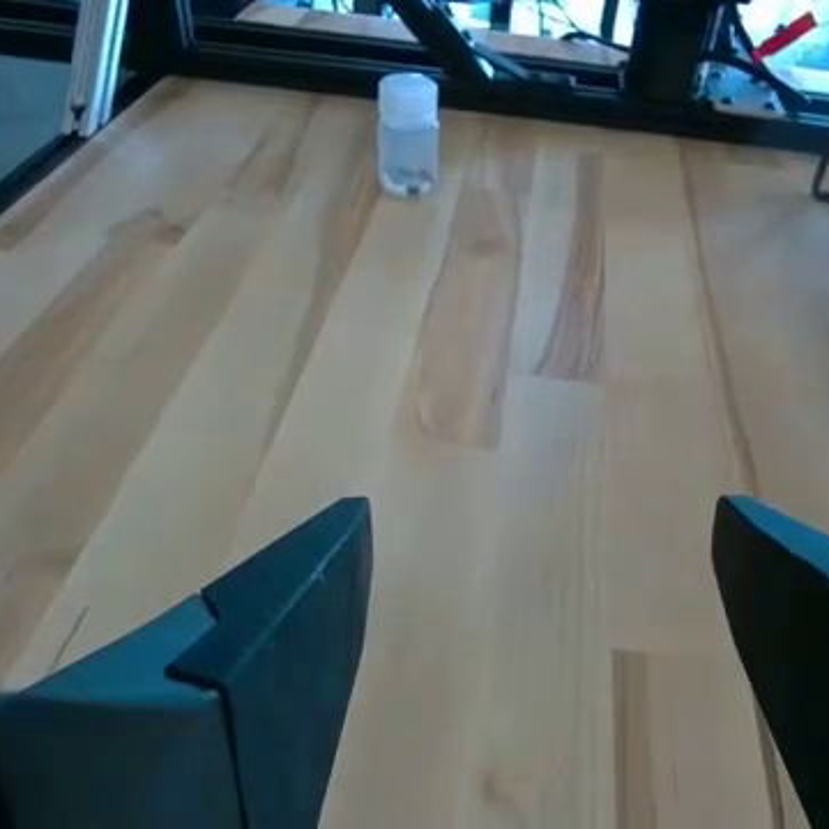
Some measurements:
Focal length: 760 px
the white bottle at [406, 90] est. width: 1.3 inches
the white bottle at [406, 90] span: 2.6 inches
the white bottle at [406, 90] depth estimate: 15.9 inches
